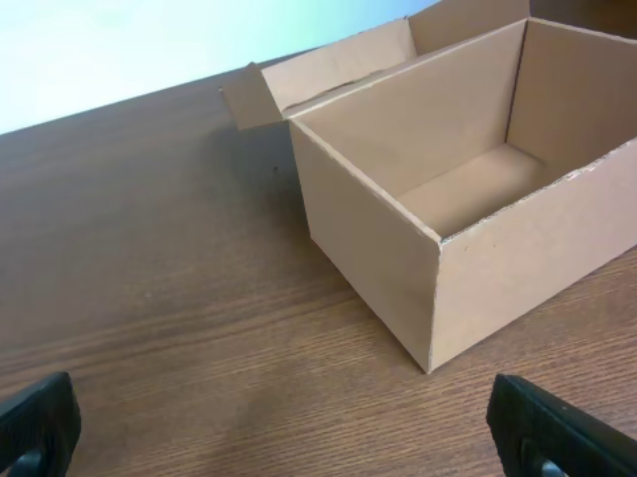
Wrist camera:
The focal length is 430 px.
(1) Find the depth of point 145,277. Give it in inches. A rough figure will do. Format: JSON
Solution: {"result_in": 13}
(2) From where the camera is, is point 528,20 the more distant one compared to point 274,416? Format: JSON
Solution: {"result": true}
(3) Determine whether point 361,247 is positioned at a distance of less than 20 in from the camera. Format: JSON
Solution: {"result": true}
